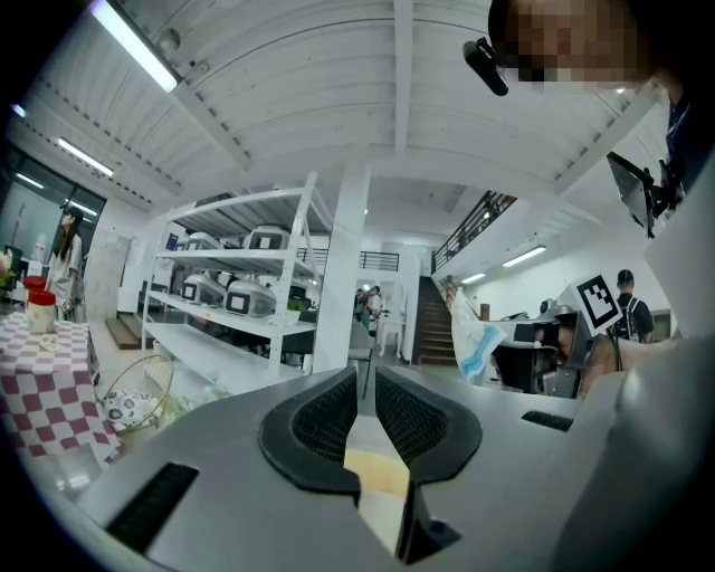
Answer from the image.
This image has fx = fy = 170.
Q1. What is the distance between pixel (298, 197) and pixel (343, 258), measured point to point (m)?
A1. about 0.56 metres

Q2. Tell me if pixel (246, 170) is beyond 0.8 metres from the camera.
A2. yes

Q3. what depth is pixel (226, 269) at
Report lengths in m.
A3. about 1.53 metres

Q4. Which has the lower depth value, pixel (456, 374) or pixel (298, 197)?
A4. pixel (298, 197)

